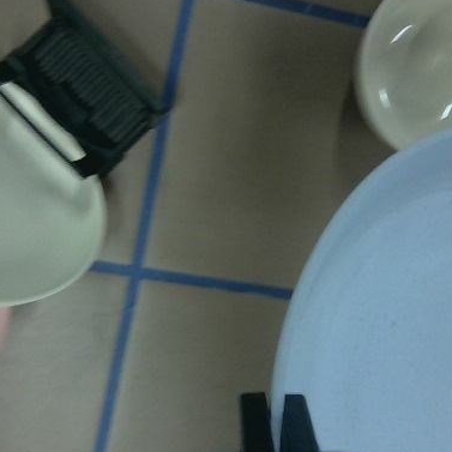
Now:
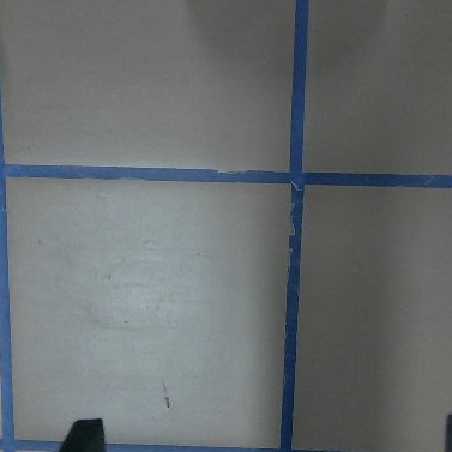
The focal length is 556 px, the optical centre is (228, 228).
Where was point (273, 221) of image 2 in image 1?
hidden
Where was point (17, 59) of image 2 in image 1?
[177, 175]
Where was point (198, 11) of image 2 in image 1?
[345, 162]
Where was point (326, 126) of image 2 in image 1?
hidden
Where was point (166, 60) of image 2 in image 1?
[309, 198]
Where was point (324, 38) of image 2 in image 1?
hidden
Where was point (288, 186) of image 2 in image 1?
hidden
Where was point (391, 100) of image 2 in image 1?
out of view
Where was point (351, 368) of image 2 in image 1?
out of view
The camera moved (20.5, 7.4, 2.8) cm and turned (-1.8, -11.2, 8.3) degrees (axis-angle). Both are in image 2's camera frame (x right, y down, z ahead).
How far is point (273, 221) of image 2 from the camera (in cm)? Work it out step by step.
Match in image 1: hidden, so can't triangulate
Depth by eye ≈ 45.0 cm
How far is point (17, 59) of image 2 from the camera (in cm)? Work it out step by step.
Match in image 1: (177, 175)
Lens distortion: small
Without the rotation = (177, 175) rotated by (1.8, 11.2, -8.3) degrees = (277, 157)
Disparity in x = 277 - 17 = 260 px
Pixels from centre = 277 - 228 = 49 px
Depth = (focal length * move right - pixels from centre * move ahead) / disparity = (556 * 20.5 - 49 * 2.8) / 260 = (11398 - 137.2) / 260 = 11260.8 / 260 = 43.3 cm
